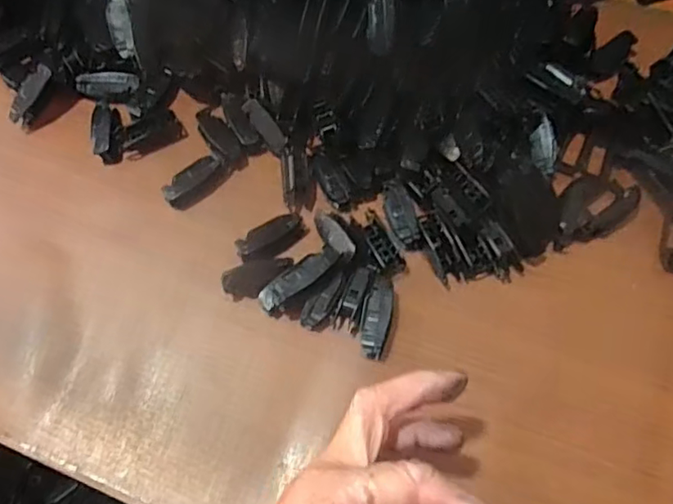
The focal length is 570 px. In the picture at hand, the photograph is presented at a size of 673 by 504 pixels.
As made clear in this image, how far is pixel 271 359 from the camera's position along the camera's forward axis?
359 millimetres

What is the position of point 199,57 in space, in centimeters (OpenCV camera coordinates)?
(-10.1, -14.2, 40.1)

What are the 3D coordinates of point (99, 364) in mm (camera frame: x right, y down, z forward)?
(-149, 71, 343)

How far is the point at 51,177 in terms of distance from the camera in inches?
15.80

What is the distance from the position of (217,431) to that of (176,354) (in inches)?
2.15

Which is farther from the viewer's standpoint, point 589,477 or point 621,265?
point 621,265

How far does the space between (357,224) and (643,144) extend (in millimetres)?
218

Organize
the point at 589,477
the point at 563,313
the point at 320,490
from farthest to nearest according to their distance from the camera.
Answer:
the point at 563,313 > the point at 589,477 > the point at 320,490

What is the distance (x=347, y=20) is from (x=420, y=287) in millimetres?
190

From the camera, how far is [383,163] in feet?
1.292

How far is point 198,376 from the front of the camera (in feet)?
1.145

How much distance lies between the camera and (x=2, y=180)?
396mm

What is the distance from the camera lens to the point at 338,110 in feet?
1.275

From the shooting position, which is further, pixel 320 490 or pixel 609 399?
pixel 609 399

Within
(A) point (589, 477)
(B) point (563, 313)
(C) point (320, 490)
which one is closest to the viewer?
(C) point (320, 490)

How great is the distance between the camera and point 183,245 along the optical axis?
1.262ft

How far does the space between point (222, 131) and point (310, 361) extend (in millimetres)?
176

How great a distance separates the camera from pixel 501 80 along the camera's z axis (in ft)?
1.340

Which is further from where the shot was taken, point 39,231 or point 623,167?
point 623,167

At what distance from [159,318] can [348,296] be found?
124mm

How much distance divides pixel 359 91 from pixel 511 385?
0.217 metres

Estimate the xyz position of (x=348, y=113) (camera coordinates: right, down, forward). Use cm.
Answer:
(0.8, -9.5, 38.8)

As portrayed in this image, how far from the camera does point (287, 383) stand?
35.3 centimetres
